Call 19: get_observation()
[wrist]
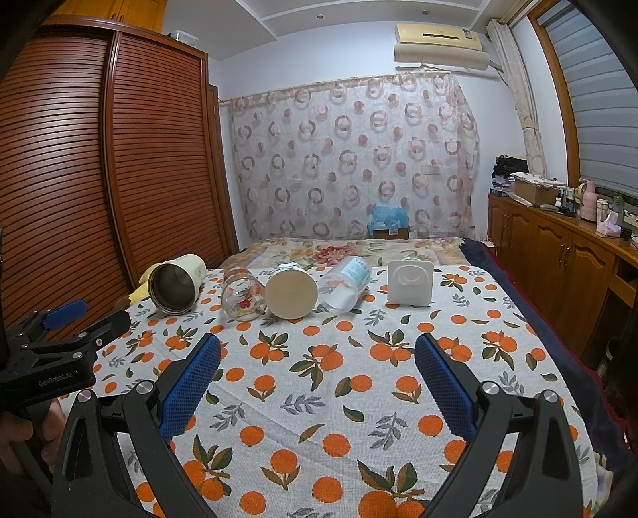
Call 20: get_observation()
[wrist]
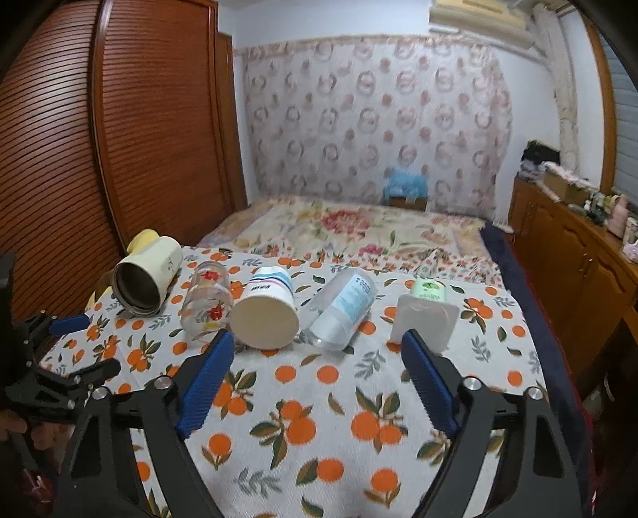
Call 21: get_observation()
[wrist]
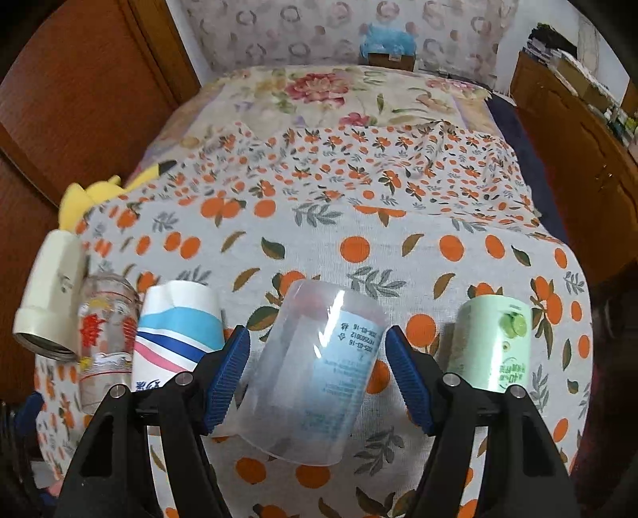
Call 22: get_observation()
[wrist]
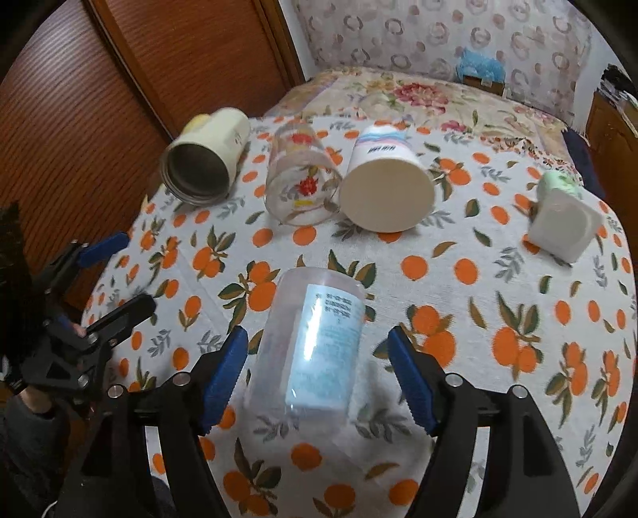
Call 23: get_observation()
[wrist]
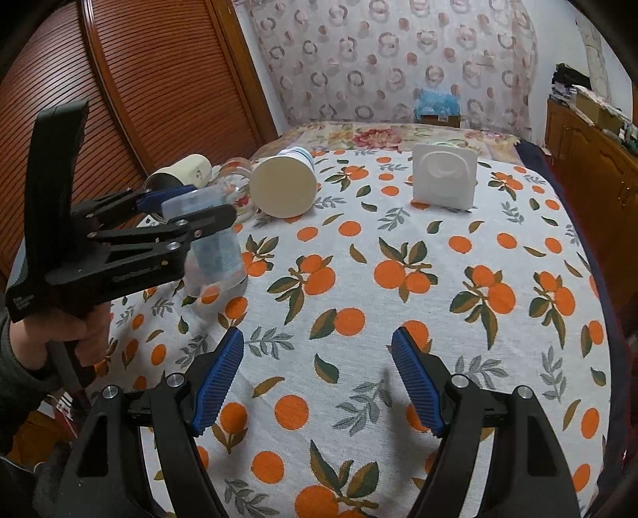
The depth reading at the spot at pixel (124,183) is 27in.
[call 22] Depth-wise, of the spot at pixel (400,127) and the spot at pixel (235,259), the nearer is the spot at pixel (235,259).
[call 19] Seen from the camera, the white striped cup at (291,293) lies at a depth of 13in.
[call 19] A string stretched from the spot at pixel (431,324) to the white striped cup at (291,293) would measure 7in.
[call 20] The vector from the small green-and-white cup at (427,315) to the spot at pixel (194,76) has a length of 55in.
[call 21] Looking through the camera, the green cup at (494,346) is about 3in away.
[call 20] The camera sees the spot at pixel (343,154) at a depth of 76in.
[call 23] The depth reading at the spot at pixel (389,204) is 9in.
